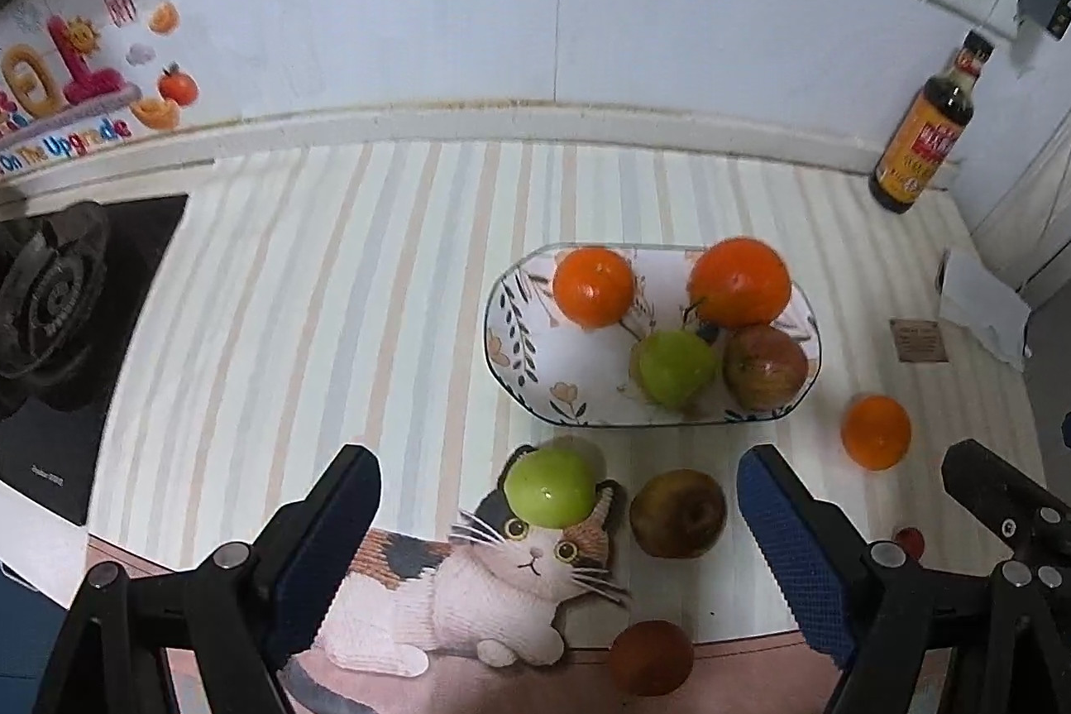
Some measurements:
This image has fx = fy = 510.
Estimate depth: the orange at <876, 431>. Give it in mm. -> 332 millimeters
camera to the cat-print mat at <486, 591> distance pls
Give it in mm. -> 313 millimeters
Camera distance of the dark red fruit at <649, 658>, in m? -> 0.252 meters
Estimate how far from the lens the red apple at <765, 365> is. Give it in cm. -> 33.6 centimeters
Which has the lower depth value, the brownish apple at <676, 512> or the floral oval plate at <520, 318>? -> the brownish apple
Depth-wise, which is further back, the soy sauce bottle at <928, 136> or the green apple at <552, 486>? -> the soy sauce bottle
